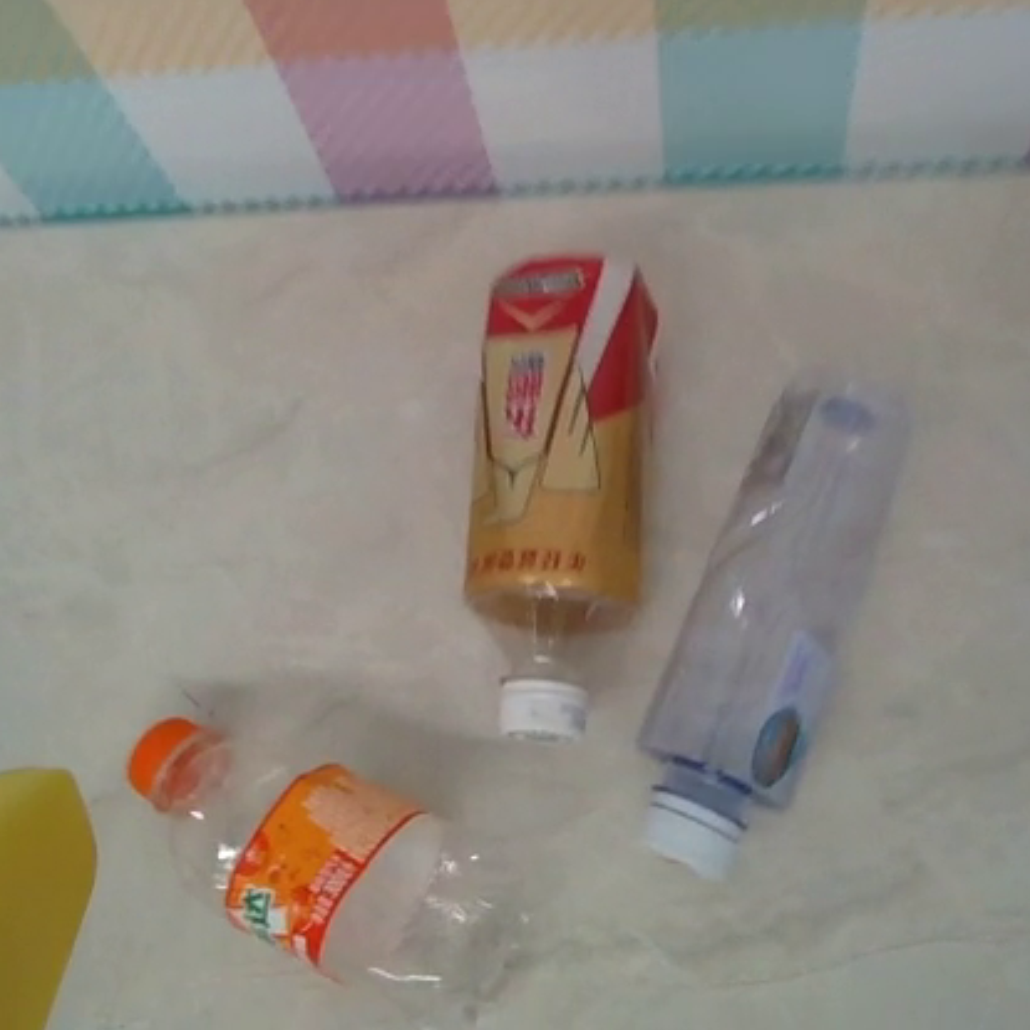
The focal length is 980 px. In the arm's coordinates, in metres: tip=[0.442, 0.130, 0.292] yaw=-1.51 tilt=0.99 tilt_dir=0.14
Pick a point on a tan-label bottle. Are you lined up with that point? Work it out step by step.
Tan-label bottle: pixel (564, 470)
Where the gripper would land if lowered vertically: (659, 951)
Offset right in the image: about -0.024 m
Offset up in the image: about 0.149 m
Image right, in the arm's axes = (cos(yaw), sin(yaw)) = (cos(-1.51), sin(-1.51)) = (0.061, -0.998)
Image up, in the arm's axes = (-sin(yaw), cos(yaw)) = (0.998, 0.061)
Move = offset right * image right + offset up * image up = -0.024 * (0.061, -0.998) + 0.149 * (0.998, 0.061) = (0.147, 0.033) m
Goal = tip + move = (0.442, 0.130) + (0.147, 0.033) = (0.589, 0.163) m
Distance to move = sqrt(0.147^2 + 0.033^2) = 0.151 m
Lined up (within 0.02 m)? 0.151 >= 0.02, so no
